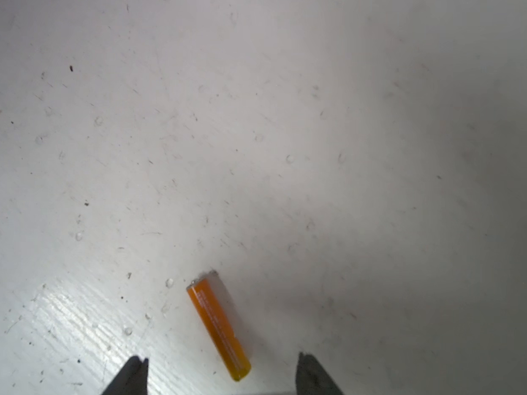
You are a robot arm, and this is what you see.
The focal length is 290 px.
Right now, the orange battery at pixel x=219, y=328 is 3.1 cm from the gripper tips.
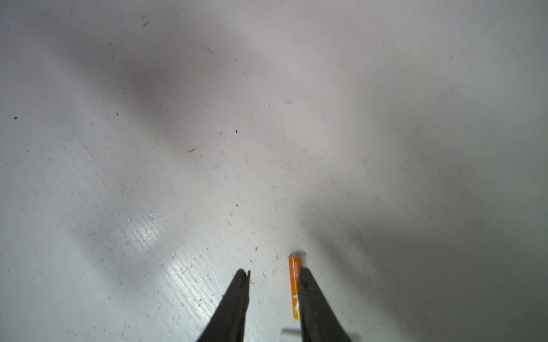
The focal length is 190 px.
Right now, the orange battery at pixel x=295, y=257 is 7.5 cm from the gripper tips.
